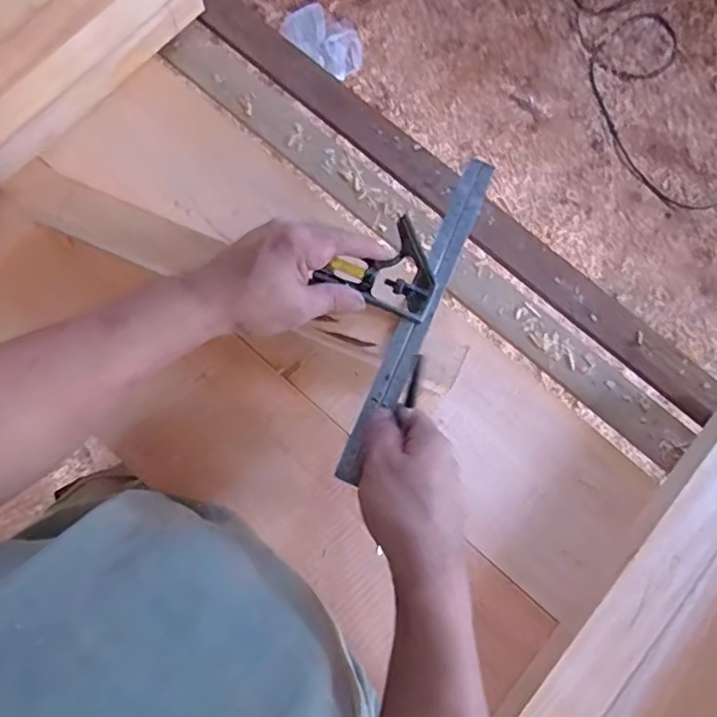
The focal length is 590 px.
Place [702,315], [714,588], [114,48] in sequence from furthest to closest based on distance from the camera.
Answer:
1. [702,315]
2. [114,48]
3. [714,588]

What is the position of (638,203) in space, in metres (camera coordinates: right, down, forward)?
(0.688, -0.382, 1.439)

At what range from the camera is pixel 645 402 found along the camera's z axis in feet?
1.782

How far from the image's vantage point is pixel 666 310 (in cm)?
139.5

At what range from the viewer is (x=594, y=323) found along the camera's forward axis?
55.9 cm

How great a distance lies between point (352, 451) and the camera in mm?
468

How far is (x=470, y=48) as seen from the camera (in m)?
1.517

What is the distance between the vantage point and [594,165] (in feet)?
4.761

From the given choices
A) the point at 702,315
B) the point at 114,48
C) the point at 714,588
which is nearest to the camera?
the point at 714,588

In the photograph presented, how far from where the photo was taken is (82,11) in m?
0.493

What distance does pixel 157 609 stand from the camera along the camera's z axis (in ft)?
0.998

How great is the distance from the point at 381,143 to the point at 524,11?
1.233 metres

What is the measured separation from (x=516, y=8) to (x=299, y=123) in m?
1.245

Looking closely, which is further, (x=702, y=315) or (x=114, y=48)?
(x=702, y=315)

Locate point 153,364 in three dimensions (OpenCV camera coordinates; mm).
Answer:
(-144, 4, 411)

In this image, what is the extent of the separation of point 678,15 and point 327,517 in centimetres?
162.8

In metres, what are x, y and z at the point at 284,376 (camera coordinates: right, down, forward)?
(-0.068, 0.016, 0.531)

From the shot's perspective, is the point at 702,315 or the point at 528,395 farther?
the point at 702,315

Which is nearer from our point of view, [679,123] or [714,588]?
[714,588]

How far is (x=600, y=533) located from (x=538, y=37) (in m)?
1.431

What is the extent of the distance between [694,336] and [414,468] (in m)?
1.248

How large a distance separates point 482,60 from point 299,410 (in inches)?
52.45

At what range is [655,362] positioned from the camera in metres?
0.547
